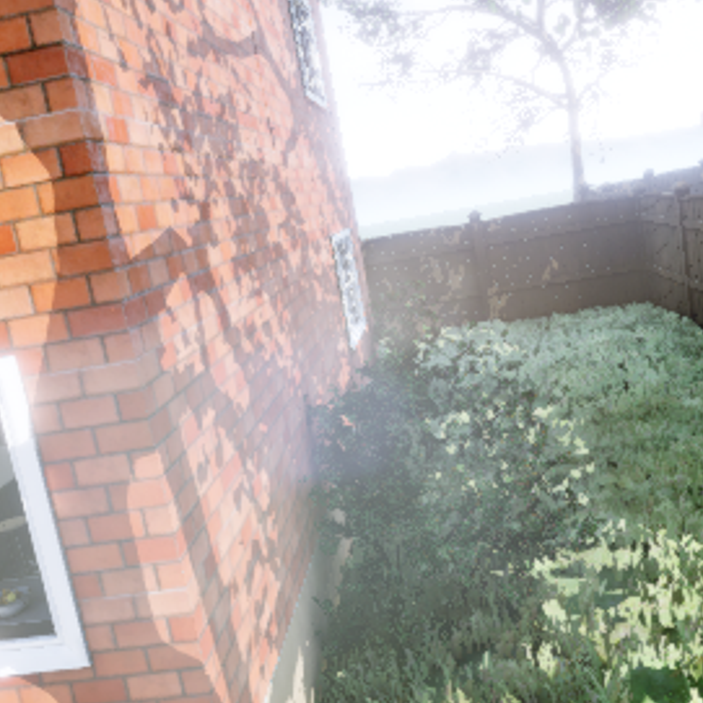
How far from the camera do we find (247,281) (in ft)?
17.8

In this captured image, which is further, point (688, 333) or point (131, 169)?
point (688, 333)

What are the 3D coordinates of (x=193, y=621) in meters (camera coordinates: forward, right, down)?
(3.56, -0.68, 1.15)

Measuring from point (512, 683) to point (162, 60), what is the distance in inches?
168

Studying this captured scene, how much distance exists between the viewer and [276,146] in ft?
23.6

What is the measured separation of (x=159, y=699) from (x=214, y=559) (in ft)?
2.11

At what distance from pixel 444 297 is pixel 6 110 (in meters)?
15.1

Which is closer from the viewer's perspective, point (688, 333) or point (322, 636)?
point (322, 636)

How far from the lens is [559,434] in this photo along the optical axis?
31.9 ft

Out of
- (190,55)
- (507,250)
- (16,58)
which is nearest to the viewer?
(16,58)

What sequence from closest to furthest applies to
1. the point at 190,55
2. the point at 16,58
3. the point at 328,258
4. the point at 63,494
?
the point at 16,58
the point at 63,494
the point at 190,55
the point at 328,258

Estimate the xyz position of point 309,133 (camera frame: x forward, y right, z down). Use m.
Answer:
(9.39, -0.47, -2.48)

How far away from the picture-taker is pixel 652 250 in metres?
16.7

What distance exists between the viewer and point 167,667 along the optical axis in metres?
3.62

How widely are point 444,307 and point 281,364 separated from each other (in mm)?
12213

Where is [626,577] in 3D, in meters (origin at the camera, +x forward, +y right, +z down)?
(6.55, 2.16, 1.77)

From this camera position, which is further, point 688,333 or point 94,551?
point 688,333

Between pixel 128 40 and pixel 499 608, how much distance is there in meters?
4.81

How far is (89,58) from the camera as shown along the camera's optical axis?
3.36 m

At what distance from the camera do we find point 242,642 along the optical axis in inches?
164

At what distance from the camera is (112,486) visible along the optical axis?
3475mm

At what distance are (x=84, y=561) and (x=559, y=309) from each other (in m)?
15.3

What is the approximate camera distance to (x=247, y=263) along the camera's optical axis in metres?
5.51
